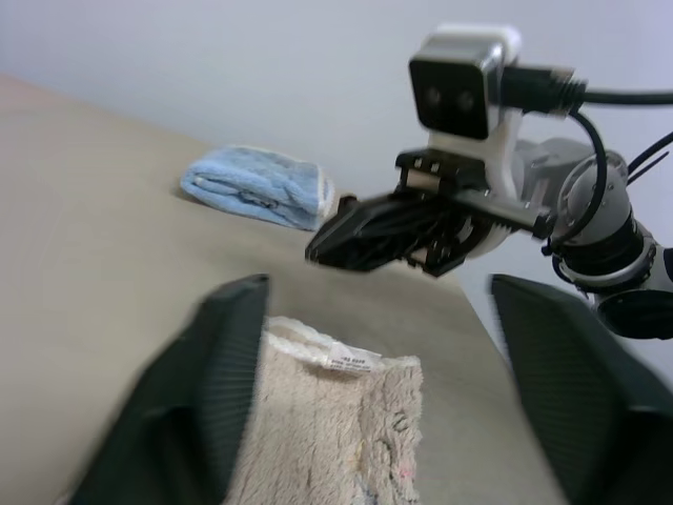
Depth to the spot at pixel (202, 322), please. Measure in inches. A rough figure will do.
3in from the camera.
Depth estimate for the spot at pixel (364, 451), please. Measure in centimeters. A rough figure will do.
Looks like 19cm.
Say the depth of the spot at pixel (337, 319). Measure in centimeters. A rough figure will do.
The depth is 31cm.
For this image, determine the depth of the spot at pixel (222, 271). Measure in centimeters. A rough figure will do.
Depth: 31cm.
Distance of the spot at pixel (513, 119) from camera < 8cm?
no
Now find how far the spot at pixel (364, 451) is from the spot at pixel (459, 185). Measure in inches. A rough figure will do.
Close to 5in.
